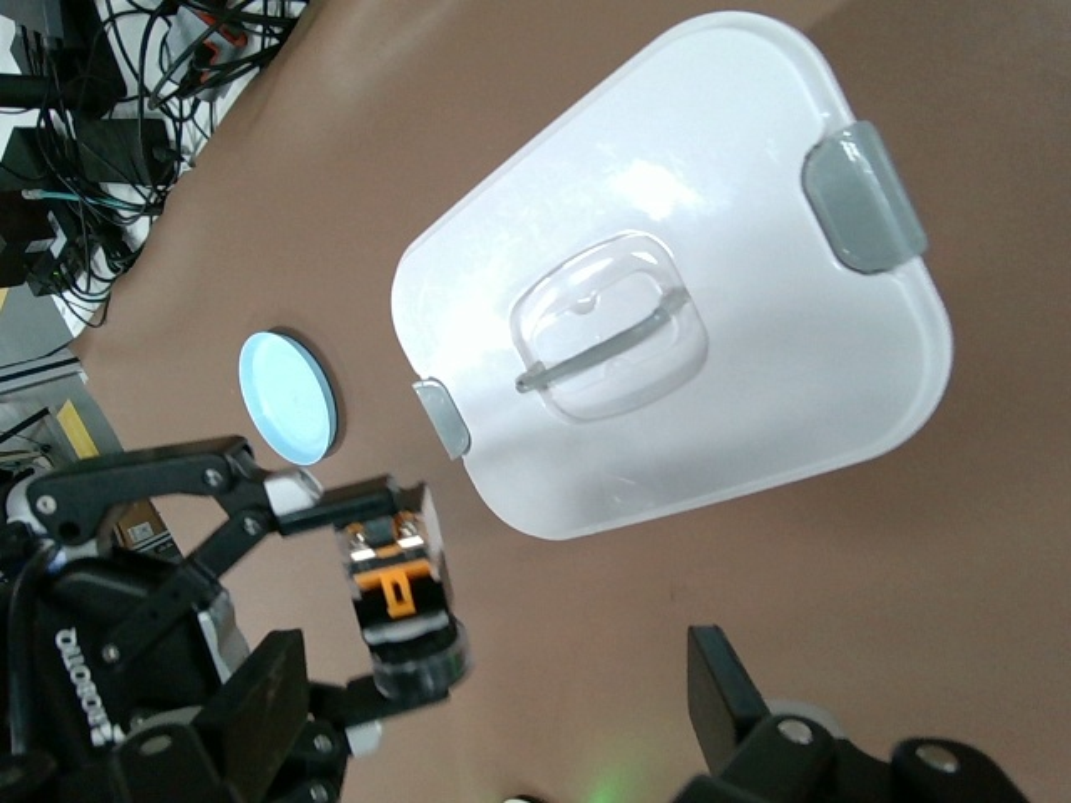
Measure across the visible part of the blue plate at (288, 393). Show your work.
Real size ≈ 18.2 cm
Edges: (257, 333), (320, 459)
Apparent size = √((320 − 257)² + (459 − 333)²) = 141 px
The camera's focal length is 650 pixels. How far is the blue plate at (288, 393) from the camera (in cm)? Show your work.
Depth = focal length × real size ÷ apparent size = 650 × 18.2 ÷ 141 = 83.9 cm
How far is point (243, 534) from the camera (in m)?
0.22
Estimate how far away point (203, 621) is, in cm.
22.1
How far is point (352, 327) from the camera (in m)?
0.75
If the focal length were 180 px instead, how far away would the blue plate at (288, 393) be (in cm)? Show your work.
Depth = focal length × real size ÷ apparent size = 180 × 18.2 ÷ 141 = 23.2 cm
